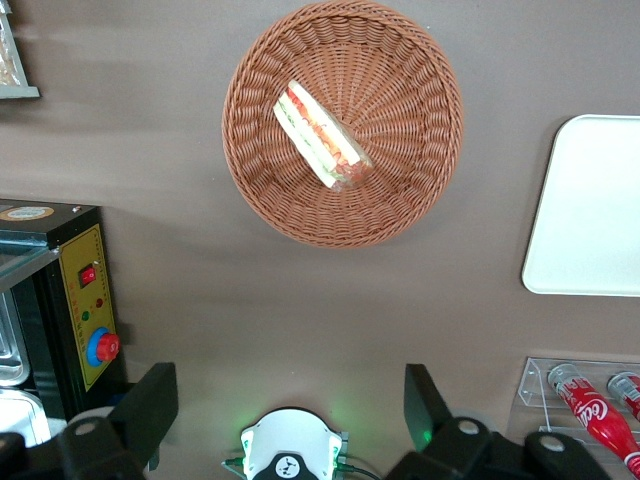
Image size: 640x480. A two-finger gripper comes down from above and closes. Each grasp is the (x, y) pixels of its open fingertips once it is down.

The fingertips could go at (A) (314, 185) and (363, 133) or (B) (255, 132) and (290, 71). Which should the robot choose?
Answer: A

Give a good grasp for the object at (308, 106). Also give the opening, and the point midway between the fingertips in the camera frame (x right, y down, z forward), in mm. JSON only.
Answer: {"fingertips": [[303, 177], [356, 123]], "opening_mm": 84, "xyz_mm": [8, -105, 434]}

